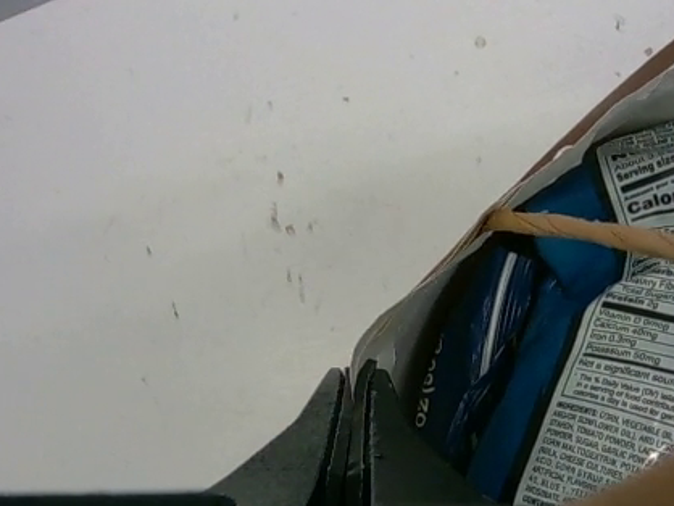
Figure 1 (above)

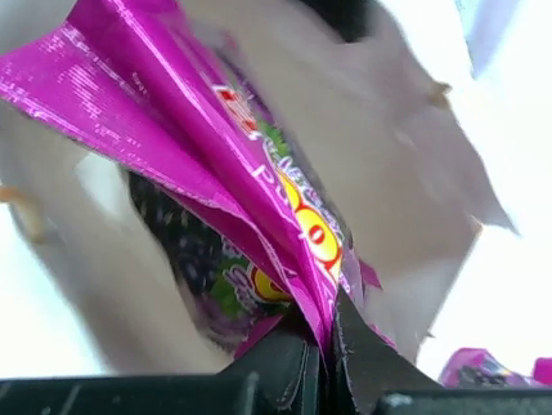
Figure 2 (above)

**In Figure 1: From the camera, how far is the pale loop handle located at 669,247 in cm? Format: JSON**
{"result_cm": 16.1}

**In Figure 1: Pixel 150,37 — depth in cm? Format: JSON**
{"result_cm": 49.9}

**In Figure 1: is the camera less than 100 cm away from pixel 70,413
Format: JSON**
{"result": true}

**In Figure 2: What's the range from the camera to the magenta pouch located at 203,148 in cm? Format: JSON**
{"result_cm": 11.5}

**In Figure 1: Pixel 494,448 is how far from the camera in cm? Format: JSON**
{"result_cm": 15.3}

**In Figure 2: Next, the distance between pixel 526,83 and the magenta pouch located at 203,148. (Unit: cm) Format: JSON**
{"result_cm": 68.9}

